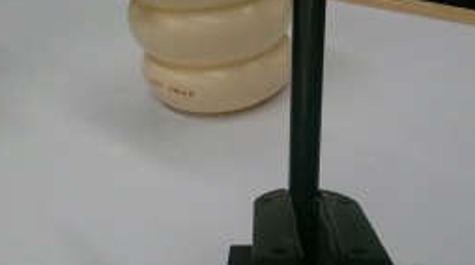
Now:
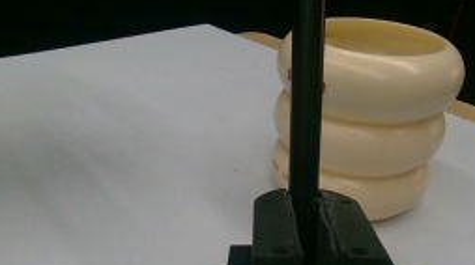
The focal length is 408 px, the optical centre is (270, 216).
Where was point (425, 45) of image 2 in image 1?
out of view
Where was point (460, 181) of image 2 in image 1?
[346, 61]
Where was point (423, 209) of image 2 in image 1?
hidden
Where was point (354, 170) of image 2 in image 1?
[215, 59]
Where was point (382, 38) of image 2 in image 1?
out of view
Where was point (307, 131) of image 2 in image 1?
on the gripper
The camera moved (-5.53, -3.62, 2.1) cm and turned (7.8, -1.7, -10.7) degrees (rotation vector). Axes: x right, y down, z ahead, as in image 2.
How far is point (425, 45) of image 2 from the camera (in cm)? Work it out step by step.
Same point in image 1: out of view, so can't triangulate
Depth ≈ 23.6 cm
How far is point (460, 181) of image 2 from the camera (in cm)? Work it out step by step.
Same point in image 1: (346, 61)
Lens distortion: small
Corrected for the turn = (346, 61) rotated by (-7.8, 1.7, 10.7) degrees = (377, 138)
Parallax in x = 377 - 460 = -83 px
Pixels from centre = 377 - 270 = 107 px
Depth = (focal length · move right - pixels from centre · move ahead) / parallax = (408 · (-5.53) - 107 · 2.1) / (-83) = (-2256.24 - 224.7) / (-83) = -2480.94 / (-83) = 29.9 cm
